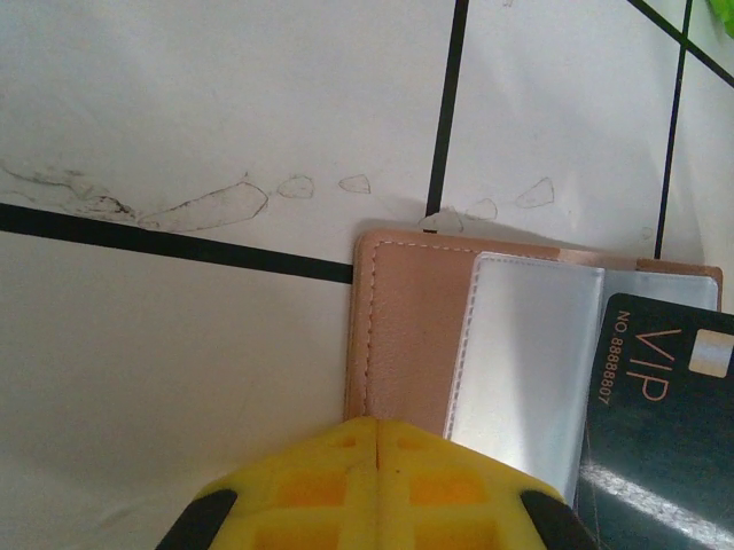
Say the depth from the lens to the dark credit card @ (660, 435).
Approximately 11.0 centimetres.
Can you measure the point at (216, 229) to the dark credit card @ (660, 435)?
Approximately 11.4 centimetres.
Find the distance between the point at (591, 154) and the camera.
Somewhere near 13.4 centimetres.
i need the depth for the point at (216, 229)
The depth is 8.0 centimetres.
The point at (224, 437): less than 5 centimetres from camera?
No.
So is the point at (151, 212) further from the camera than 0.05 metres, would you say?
Yes.
